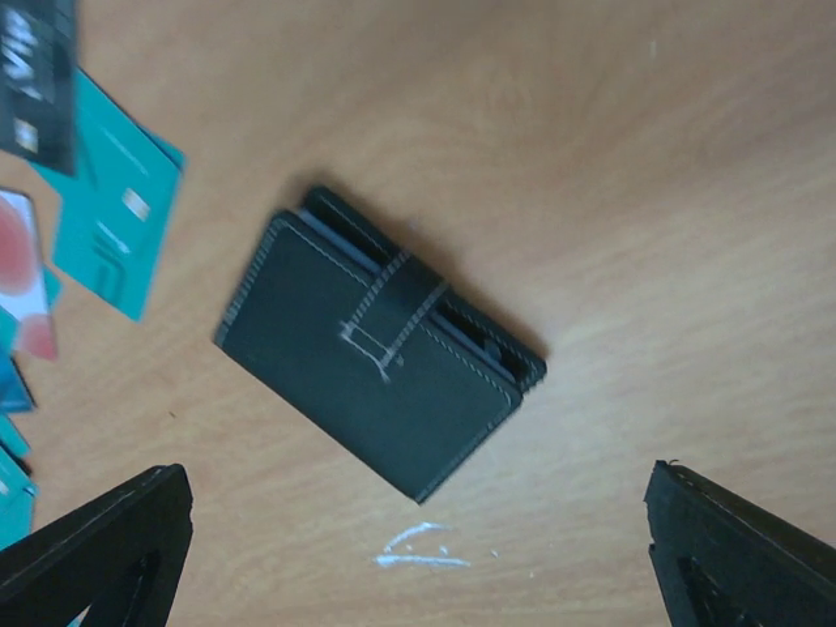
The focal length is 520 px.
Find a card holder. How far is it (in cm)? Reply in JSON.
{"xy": [344, 323], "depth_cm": 17.5}
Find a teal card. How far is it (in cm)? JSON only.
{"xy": [118, 205], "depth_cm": 21.4}
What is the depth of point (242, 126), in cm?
18.5
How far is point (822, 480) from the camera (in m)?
0.16
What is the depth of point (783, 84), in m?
0.13
